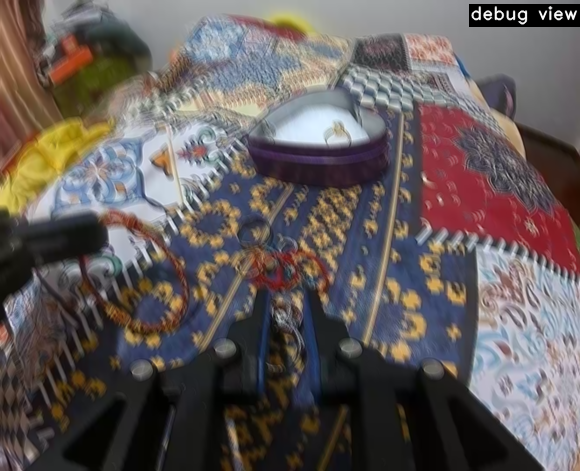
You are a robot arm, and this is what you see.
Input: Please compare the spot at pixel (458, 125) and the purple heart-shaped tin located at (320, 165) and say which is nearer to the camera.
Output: purple heart-shaped tin located at (320, 165)
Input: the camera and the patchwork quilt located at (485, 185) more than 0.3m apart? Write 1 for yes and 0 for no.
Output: 0
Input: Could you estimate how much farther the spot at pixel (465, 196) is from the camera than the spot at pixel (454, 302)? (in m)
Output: 0.043
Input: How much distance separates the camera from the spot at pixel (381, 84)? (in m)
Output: 0.265
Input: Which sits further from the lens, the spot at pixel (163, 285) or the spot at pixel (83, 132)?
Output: spot at pixel (83, 132)
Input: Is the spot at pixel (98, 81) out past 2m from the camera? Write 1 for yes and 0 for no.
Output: 0
